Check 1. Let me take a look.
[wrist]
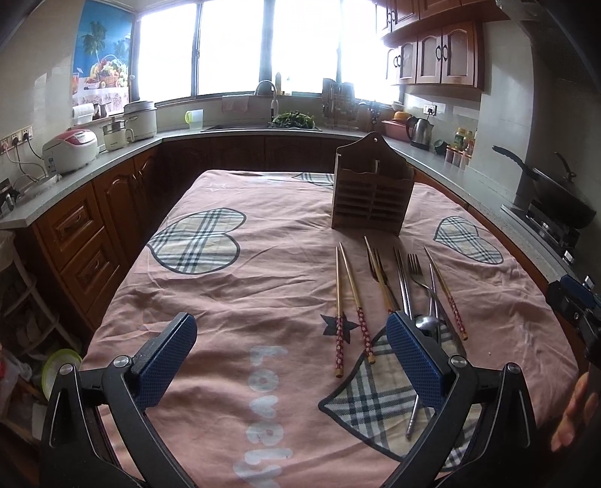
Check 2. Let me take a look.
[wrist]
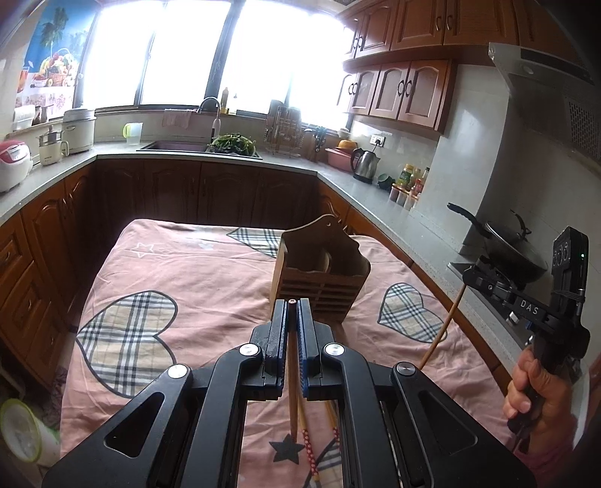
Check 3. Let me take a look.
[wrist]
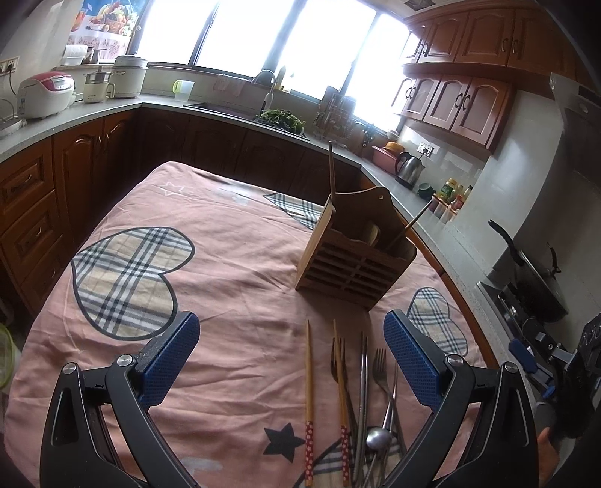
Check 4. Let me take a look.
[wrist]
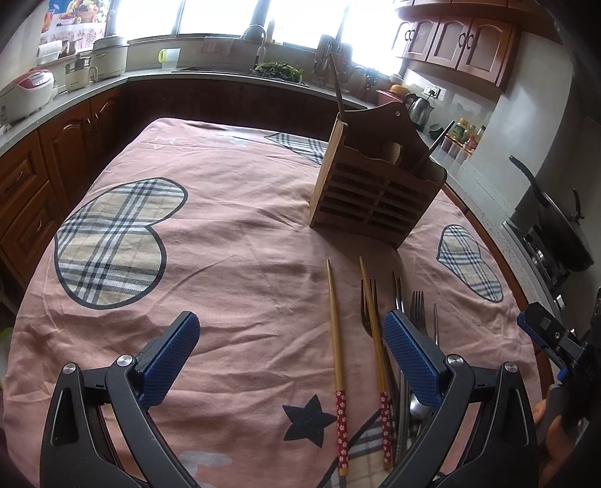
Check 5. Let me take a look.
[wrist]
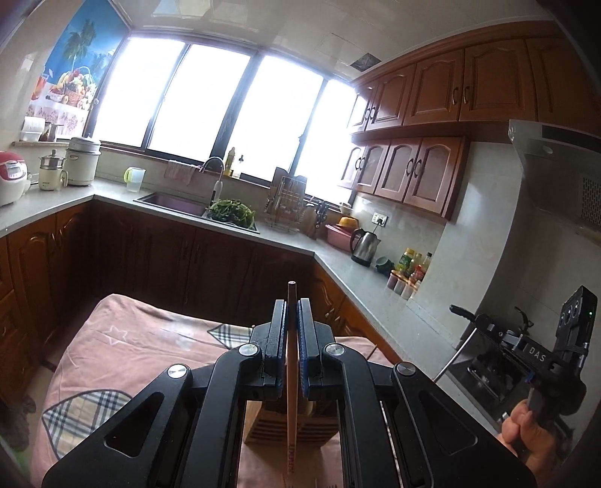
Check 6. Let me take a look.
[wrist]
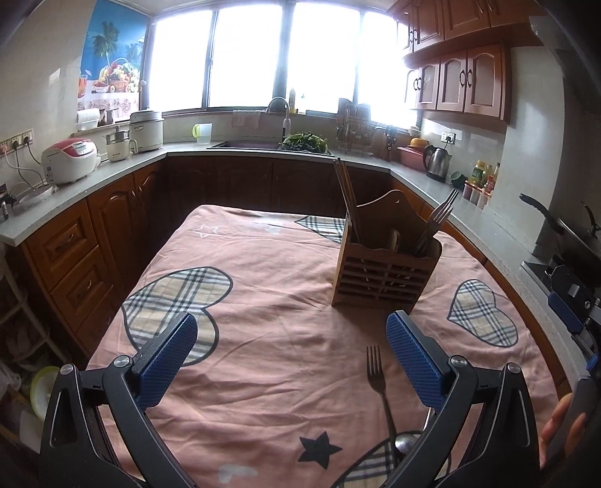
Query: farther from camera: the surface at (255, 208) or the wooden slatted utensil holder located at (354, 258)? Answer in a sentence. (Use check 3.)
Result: Between the surface at (255, 208) and the wooden slatted utensil holder located at (354, 258), the object deeper in the scene is the surface at (255, 208).
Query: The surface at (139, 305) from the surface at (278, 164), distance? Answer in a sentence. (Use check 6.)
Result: The distance of the surface at (139, 305) from the surface at (278, 164) is about 115.9 centimetres.
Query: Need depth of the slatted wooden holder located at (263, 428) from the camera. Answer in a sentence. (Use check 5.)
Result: Looking through the camera, the slatted wooden holder located at (263, 428) is about 25.8 centimetres away.
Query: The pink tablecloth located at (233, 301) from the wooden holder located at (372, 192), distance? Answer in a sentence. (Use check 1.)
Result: The direct distance between the pink tablecloth located at (233, 301) and the wooden holder located at (372, 192) works out to 29.5 centimetres.
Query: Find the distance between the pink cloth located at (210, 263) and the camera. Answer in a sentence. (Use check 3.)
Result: The pink cloth located at (210, 263) has a depth from the camera of 32.5 centimetres.
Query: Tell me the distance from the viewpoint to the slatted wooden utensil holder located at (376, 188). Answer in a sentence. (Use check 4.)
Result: Relative to the camera, the slatted wooden utensil holder located at (376, 188) sits at a depth of 25.5 centimetres.
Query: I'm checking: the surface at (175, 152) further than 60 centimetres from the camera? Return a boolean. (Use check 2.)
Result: true
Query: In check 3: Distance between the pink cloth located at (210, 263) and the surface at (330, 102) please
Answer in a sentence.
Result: The actual distance between the pink cloth located at (210, 263) and the surface at (330, 102) is close to 156.0 centimetres.
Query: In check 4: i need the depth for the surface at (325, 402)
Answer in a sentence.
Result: The range from the camera to the surface at (325, 402) is 15.3 centimetres.
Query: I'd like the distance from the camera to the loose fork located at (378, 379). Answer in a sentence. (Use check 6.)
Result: The distance between the lens and the loose fork located at (378, 379) is 24.5 centimetres.
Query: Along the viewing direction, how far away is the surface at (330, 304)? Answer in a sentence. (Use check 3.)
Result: Judging by eye, the surface at (330, 304) is 35.5 centimetres from the camera.
